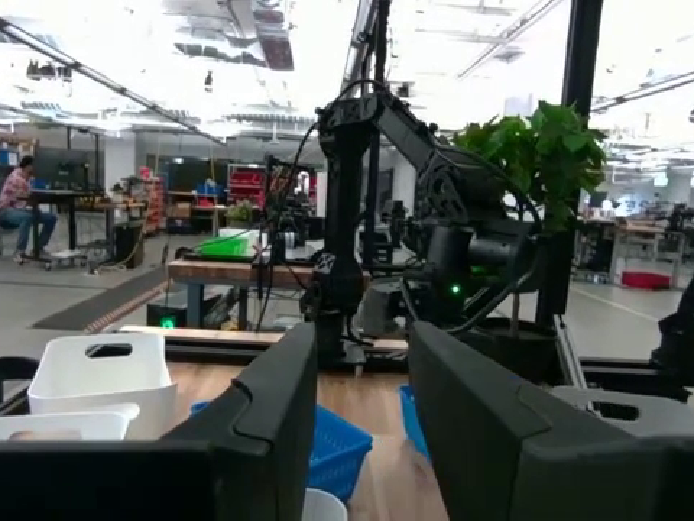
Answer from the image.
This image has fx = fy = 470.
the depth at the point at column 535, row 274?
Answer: 0.532 m.
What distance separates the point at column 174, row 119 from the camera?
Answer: 4.982 m.
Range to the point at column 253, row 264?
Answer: 1.788 m.
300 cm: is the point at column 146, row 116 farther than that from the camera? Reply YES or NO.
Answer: YES.
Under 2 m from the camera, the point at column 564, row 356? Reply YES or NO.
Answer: YES.
